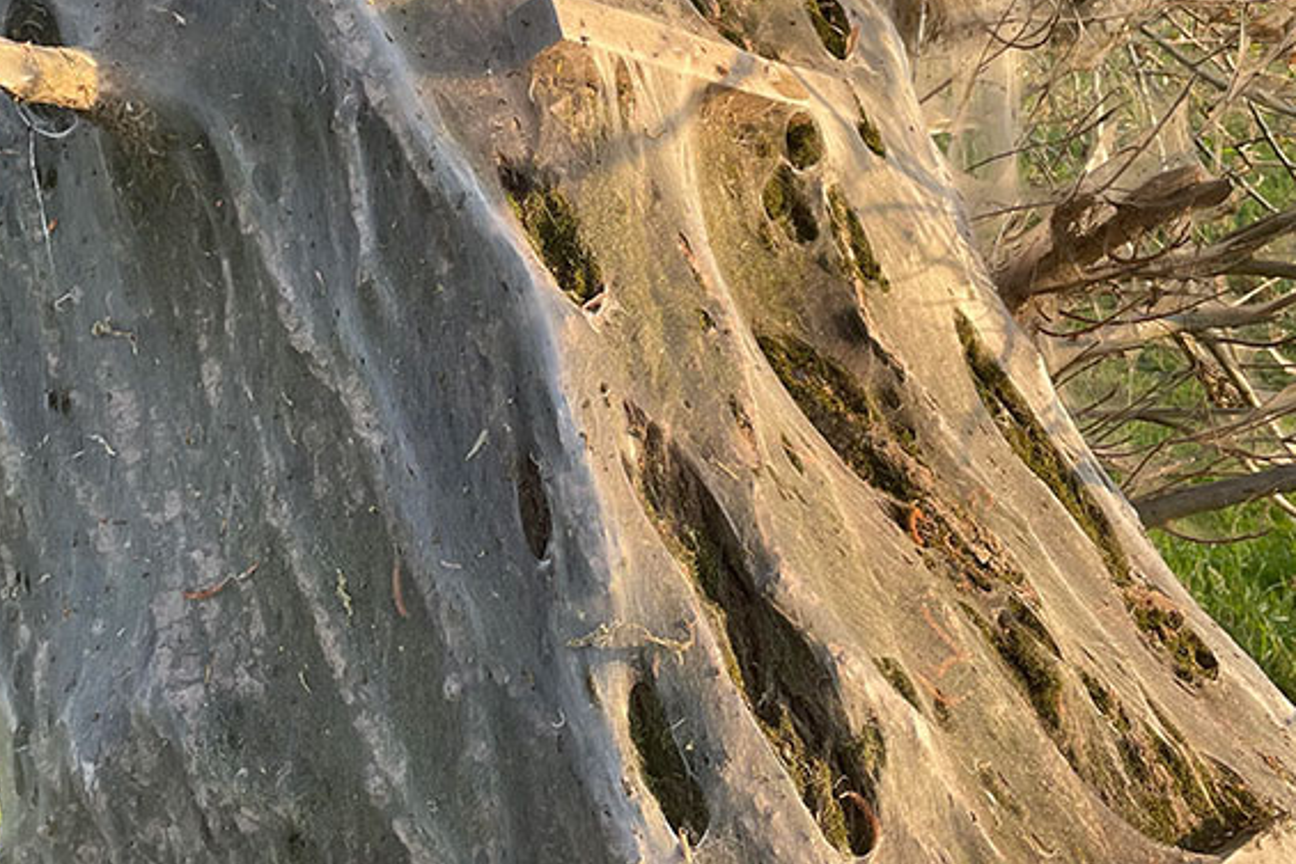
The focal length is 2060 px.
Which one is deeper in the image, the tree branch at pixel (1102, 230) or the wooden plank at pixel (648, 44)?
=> tree branch
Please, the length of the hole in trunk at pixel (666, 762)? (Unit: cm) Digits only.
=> 12
